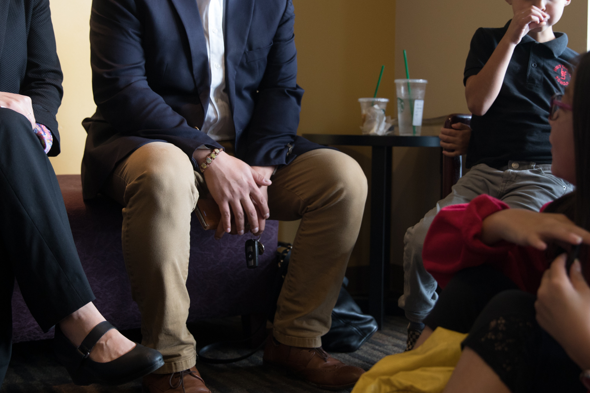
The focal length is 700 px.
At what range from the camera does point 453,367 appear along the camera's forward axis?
0.85m

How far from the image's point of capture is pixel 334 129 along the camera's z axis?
2.62 m

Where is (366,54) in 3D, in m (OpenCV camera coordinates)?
(0.27, -0.55, 2.64)

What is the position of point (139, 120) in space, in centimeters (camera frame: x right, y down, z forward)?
(-34, -17, 152)

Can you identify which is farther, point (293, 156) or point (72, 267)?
point (293, 156)

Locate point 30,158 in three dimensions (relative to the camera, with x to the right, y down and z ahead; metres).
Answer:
(-0.46, -0.07, 1.20)

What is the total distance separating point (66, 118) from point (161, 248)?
3.26 feet

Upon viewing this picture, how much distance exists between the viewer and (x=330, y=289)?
5.33 ft

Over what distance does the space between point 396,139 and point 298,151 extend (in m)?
0.43

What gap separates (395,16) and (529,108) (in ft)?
4.00

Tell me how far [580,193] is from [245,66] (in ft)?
3.40

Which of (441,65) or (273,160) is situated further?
(441,65)

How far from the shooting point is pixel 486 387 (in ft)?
2.49

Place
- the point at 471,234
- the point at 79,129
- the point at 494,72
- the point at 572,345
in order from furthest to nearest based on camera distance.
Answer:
the point at 79,129
the point at 494,72
the point at 471,234
the point at 572,345

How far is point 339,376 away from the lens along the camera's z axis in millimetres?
1521

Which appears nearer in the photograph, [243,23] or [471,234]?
[471,234]

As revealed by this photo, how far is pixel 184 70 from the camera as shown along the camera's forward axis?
162cm

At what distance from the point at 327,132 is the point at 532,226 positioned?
1796 millimetres

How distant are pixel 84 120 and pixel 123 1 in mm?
327

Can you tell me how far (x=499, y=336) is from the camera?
0.77m

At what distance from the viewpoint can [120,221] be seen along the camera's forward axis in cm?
161

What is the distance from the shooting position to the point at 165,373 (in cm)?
138

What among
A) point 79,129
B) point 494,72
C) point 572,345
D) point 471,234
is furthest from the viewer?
point 79,129
